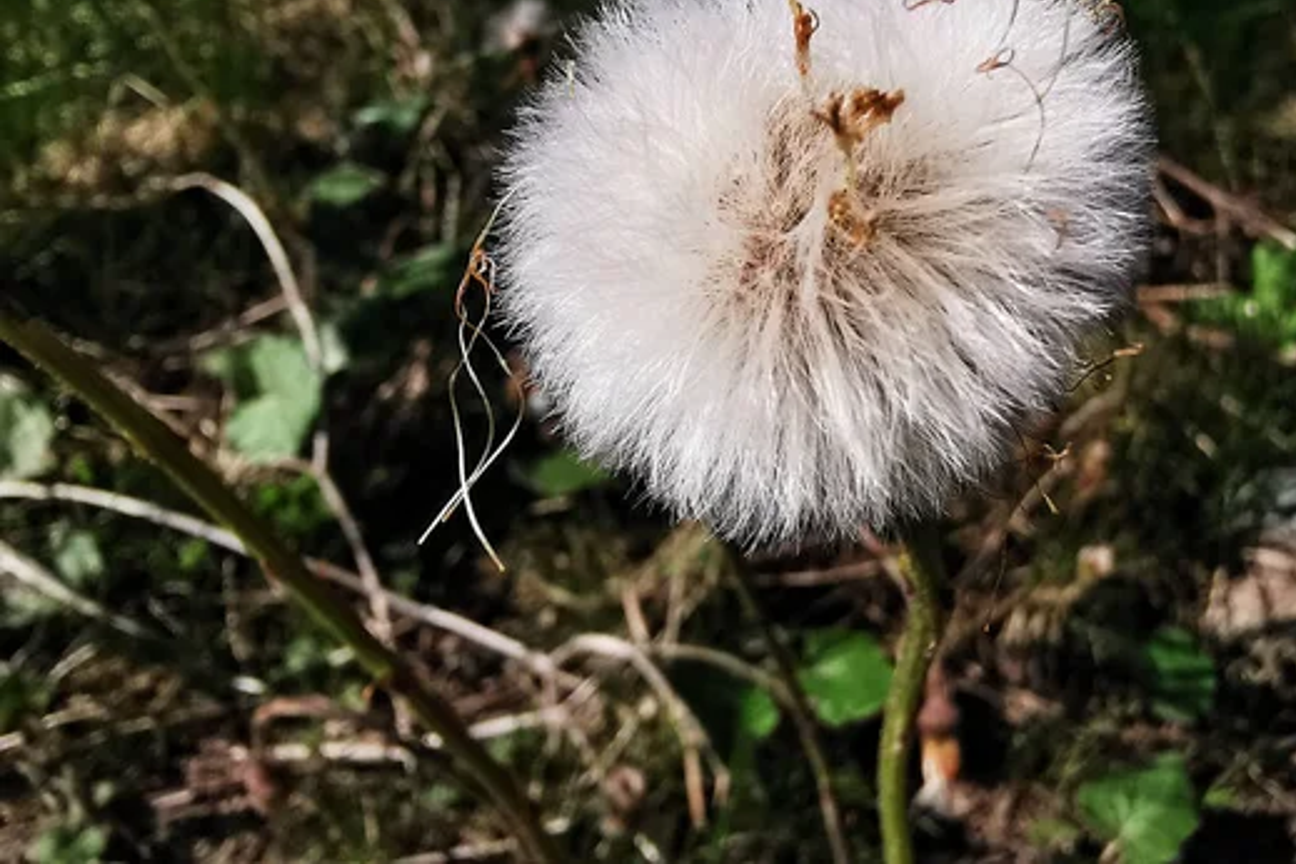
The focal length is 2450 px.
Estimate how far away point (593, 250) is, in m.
0.185
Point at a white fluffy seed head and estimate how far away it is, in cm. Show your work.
Location: (827, 216)
Opposite edges: (563, 425), (1097, 1)
Span in the image = sqrt((1097 - 563)**2 + (425 - 1)**2) = 682 px
True span ~ 5.1 cm
Depth = focal length * true span / span in the image = 2450 * 5.1 / 682 = 18.3 cm
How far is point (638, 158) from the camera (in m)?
0.187
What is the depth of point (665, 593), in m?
0.263
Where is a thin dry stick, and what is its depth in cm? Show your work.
Location: (318, 368)
Opposite edges: (218, 178), (393, 638)
Span in the image = sqrt((393 - 218)**2 + (638 - 178)**2) = 492 px
True span ~ 5.7 cm
Depth = focal length * true span / span in the image = 2450 * 5.7 / 492 = 28.4 cm
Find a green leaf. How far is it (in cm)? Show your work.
Location: (273, 400)
Opposite edges: (265, 460), (280, 338)
Span in the image = sqrt((280 - 265)**2 + (460 - 338)**2) = 123 px
True span ~ 1.4 cm
Depth = focal length * true span / span in the image = 2450 * 1.4 / 123 = 27.9 cm
